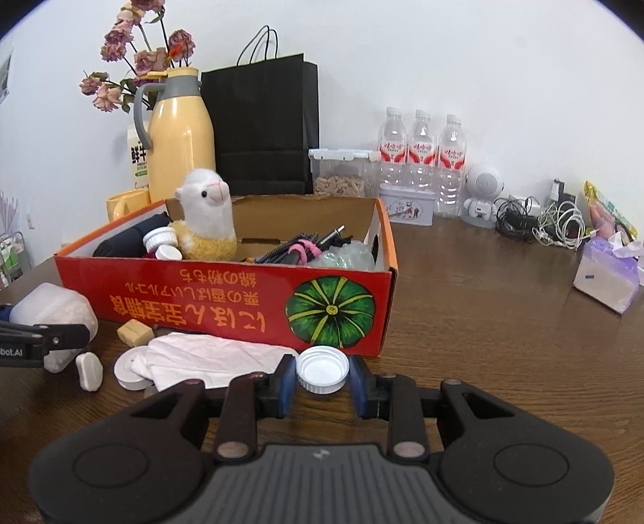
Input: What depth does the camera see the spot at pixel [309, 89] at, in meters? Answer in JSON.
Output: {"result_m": 0.492}
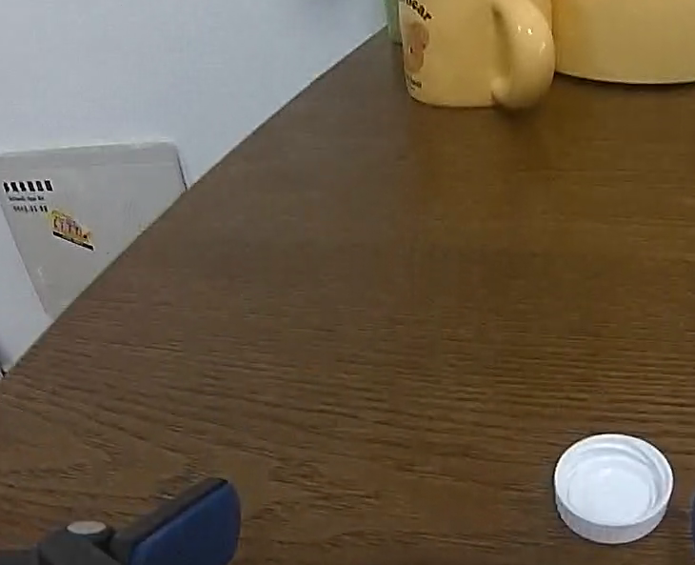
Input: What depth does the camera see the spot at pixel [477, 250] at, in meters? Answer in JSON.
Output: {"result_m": 0.283}
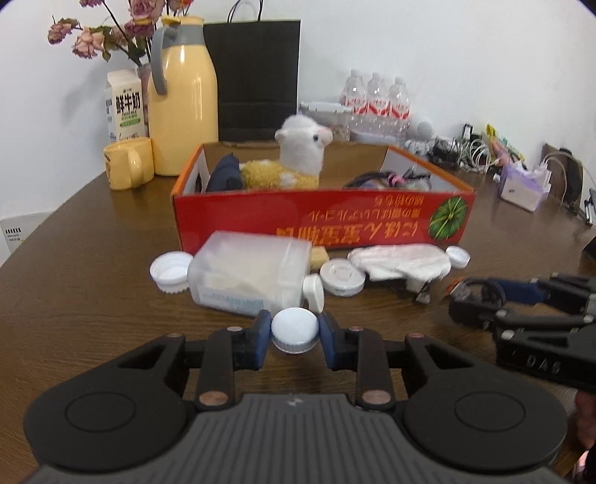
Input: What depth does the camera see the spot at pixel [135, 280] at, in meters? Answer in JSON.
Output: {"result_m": 0.228}
